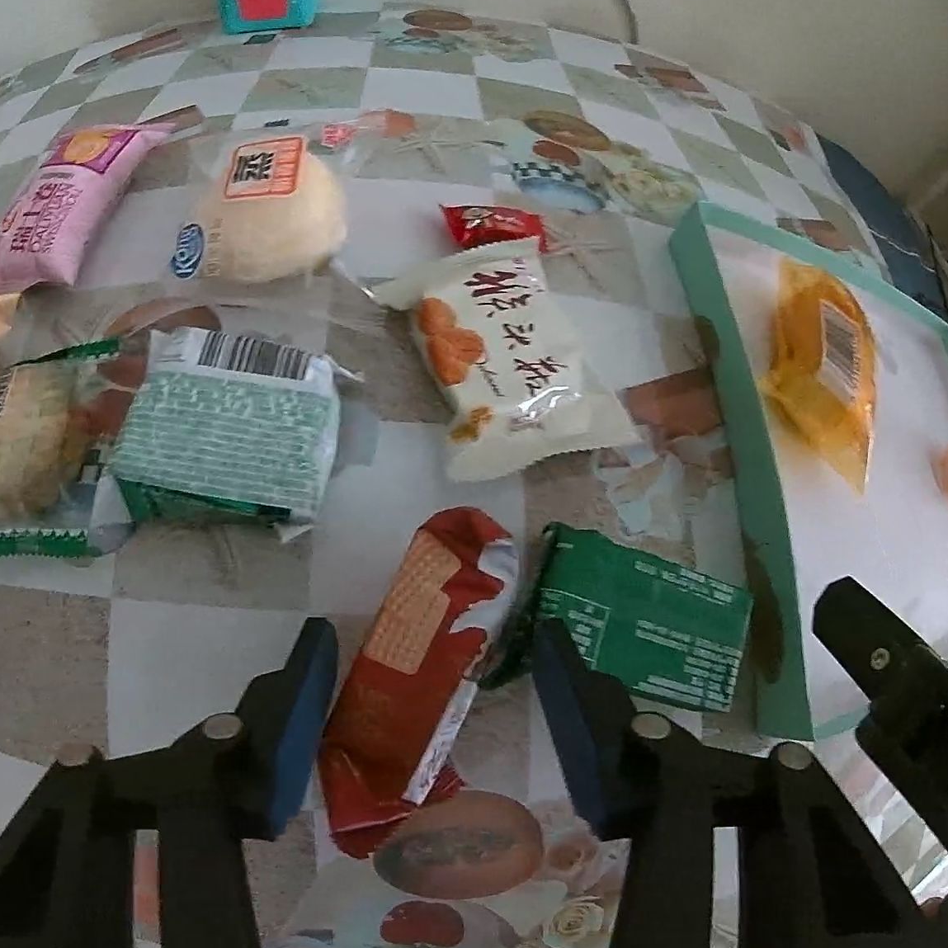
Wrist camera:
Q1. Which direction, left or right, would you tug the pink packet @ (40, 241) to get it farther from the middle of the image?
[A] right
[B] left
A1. [B]

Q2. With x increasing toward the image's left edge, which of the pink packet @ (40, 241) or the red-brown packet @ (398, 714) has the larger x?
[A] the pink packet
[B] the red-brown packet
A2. [A]

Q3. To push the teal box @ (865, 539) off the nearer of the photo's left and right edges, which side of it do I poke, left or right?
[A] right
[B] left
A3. [B]

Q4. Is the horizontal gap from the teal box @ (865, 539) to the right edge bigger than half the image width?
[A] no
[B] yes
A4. [A]

